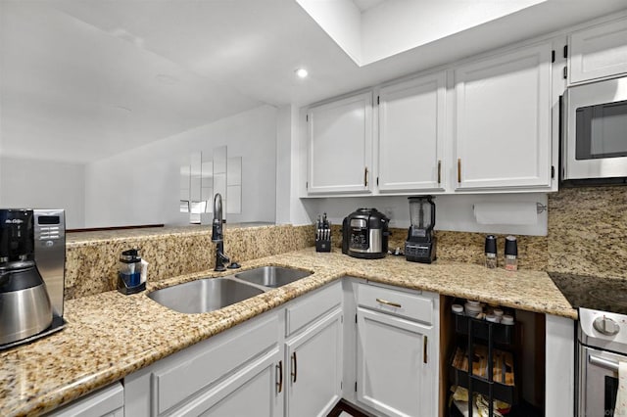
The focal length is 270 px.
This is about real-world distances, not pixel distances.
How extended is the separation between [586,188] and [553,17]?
0.88 meters

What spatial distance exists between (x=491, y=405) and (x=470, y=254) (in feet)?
2.75

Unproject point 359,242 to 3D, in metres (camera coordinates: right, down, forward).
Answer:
(0.32, 0.24, 1.92)

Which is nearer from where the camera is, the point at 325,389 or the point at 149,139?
the point at 325,389

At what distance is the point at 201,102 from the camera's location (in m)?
2.78

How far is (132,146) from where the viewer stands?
481cm

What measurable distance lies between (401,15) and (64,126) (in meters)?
4.59

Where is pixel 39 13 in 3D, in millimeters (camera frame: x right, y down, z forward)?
(-1493, -1065, 1487)

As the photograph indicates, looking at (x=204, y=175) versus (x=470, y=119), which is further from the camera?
(x=204, y=175)

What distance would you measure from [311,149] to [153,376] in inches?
71.9

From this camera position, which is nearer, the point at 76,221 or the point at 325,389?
the point at 325,389

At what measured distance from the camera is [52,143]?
4.73 metres

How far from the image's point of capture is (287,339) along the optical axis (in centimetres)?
121

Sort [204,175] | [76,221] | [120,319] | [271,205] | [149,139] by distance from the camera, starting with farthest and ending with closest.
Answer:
[76,221]
[149,139]
[204,175]
[271,205]
[120,319]

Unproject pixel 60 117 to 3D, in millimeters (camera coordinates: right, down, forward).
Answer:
(-3182, -1139, 3428)

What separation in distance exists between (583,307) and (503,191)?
2.19ft

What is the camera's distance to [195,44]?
1436 mm

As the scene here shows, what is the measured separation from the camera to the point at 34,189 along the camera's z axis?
6.11 m

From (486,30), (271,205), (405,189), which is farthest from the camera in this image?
(271,205)

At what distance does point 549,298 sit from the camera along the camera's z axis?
1126 millimetres

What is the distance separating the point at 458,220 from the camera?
185cm

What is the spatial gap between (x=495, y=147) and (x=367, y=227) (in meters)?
0.87

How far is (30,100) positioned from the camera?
284cm
